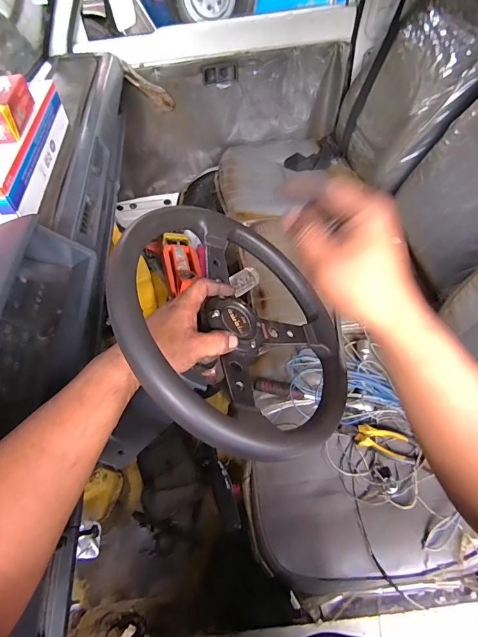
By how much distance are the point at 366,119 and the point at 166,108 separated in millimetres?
674

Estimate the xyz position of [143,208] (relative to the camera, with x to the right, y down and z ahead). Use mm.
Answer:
(-450, -512, 1648)

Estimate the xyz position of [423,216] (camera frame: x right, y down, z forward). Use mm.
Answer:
(463, -260, 939)

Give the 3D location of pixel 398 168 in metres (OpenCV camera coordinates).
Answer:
(0.435, -0.414, 1.014)

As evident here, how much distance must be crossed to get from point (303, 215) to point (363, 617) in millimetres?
730

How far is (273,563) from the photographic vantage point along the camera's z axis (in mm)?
624

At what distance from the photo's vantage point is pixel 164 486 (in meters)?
0.983

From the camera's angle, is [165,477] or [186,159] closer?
[165,477]

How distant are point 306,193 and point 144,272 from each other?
631 mm

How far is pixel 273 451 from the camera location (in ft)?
1.135

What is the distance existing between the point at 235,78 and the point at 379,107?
496 mm

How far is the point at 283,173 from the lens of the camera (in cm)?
132.8

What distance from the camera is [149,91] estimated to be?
119.3 centimetres

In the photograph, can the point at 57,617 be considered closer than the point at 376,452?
Yes

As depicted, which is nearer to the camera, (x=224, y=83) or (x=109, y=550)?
(x=109, y=550)

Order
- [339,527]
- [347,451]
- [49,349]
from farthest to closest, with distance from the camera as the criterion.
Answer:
1. [347,451]
2. [339,527]
3. [49,349]

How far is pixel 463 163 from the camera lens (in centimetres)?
85.5

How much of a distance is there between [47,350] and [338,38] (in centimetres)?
133.6

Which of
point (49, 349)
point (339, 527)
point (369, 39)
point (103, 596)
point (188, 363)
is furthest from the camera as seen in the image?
point (369, 39)

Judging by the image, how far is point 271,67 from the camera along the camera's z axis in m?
1.234

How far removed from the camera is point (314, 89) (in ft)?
4.226

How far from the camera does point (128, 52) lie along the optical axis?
45.20 inches

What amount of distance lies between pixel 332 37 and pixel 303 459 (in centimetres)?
130.8
